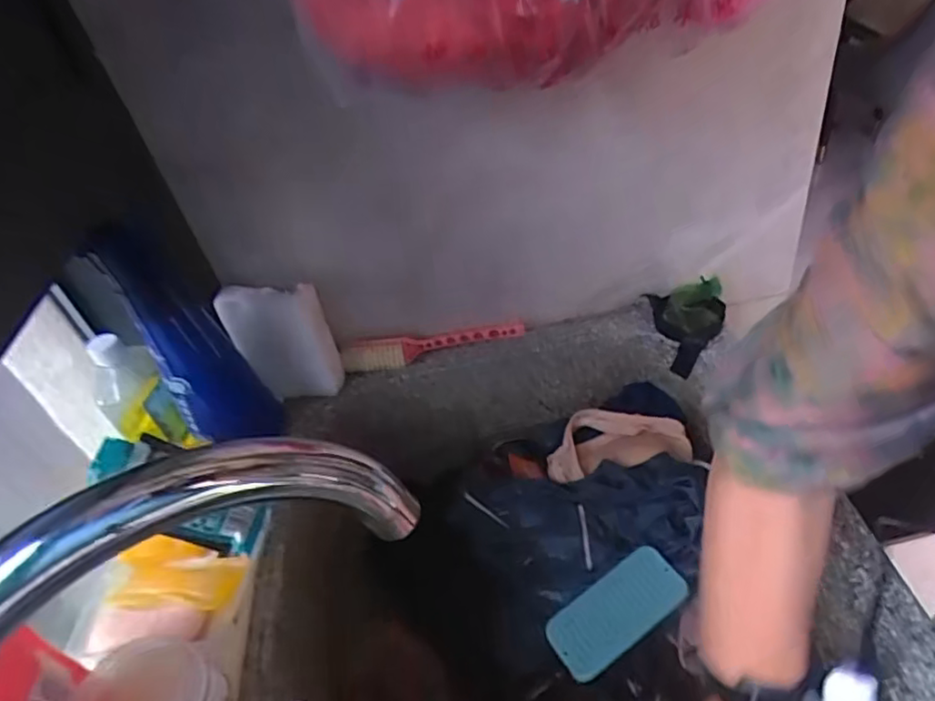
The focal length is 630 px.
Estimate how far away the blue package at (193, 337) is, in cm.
61.9
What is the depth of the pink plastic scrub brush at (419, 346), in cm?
75.4
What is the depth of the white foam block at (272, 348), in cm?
67.9
